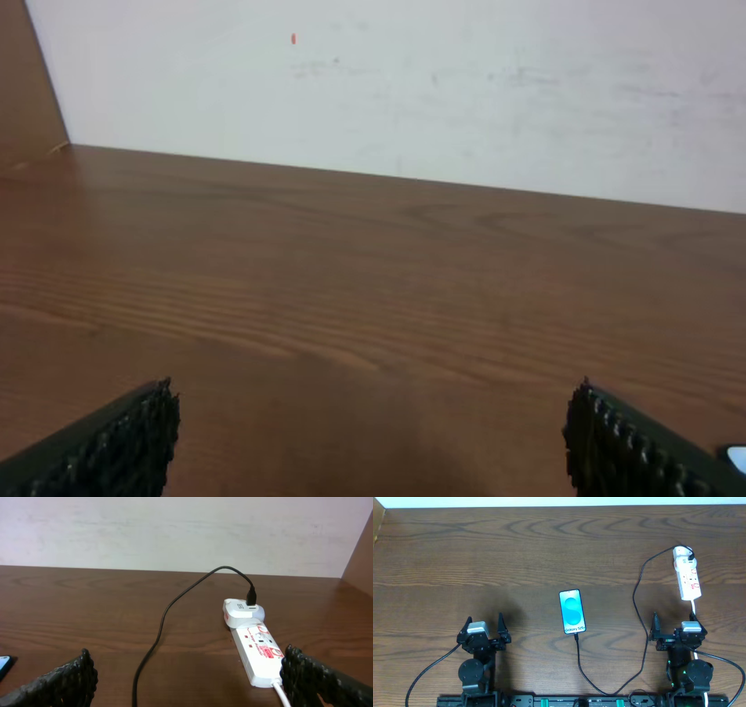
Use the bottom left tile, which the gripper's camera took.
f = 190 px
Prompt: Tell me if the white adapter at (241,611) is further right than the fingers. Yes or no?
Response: yes

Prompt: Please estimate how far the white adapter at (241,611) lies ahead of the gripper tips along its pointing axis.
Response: 0.225m more.

